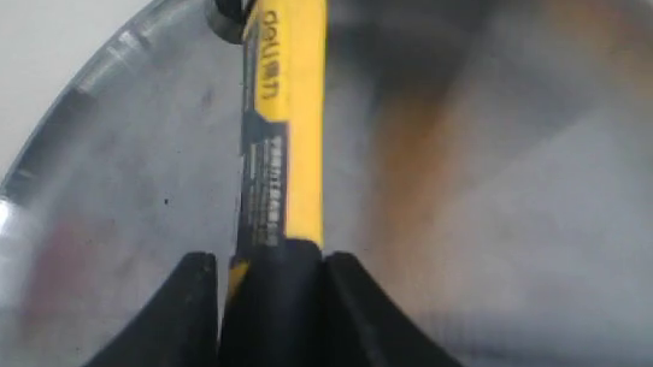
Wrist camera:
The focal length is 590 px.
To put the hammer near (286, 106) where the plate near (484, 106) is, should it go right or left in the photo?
right
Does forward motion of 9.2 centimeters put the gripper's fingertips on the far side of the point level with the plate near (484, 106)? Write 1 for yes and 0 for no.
1
